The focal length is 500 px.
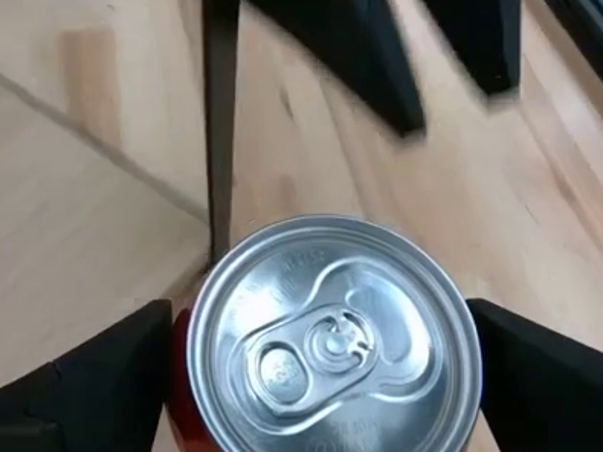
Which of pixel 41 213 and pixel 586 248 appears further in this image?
pixel 586 248

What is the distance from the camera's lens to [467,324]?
90 mm

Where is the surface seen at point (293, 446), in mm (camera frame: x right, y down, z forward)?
(-1, 35, 77)

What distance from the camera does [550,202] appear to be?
26.9 cm

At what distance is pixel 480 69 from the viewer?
15.8 centimetres

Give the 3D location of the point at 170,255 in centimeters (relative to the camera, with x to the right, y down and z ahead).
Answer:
(-4.8, 1.1, 17.8)

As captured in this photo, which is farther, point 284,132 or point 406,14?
point 406,14

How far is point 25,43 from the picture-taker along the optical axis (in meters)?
0.281

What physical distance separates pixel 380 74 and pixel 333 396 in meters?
0.083

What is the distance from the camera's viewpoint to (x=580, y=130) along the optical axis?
0.977 feet

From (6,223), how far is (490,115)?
25.8 centimetres

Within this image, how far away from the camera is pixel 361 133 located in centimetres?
27.7

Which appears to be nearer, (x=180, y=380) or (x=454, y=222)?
(x=180, y=380)

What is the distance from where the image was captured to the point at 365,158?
26.9 centimetres

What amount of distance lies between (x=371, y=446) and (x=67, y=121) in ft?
0.790

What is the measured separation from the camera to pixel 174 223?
18.5cm

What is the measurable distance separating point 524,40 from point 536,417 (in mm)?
314

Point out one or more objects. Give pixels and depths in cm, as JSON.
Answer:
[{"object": "black rod", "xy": [216, 109], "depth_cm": 12.7}, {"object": "red can", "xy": [325, 356], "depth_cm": 8.4}]
